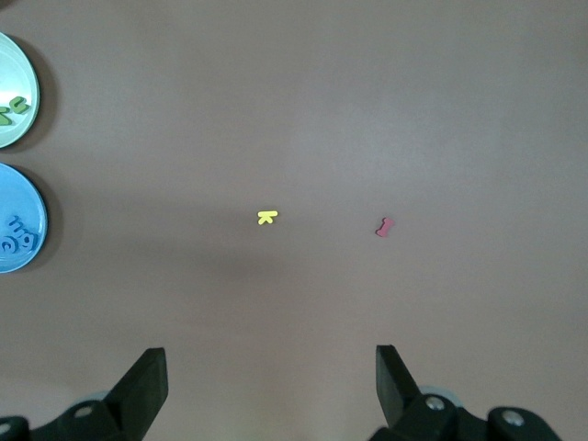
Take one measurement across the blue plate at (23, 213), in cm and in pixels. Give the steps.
True size ≈ 15.6 cm
Opposite edges: (23, 176), (23, 265)
Size in the image = 265 - 176 = 89 px
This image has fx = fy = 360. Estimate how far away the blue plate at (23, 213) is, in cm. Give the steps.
Depth = focal length × true size / size in the image = 360 × 15.6 / 89 = 63.1 cm
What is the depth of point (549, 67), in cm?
55.7
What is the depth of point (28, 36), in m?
0.59
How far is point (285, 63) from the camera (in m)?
0.58
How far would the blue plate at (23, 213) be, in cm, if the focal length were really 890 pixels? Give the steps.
Depth = focal length × true size / size in the image = 890 × 15.6 / 89 = 156.0 cm
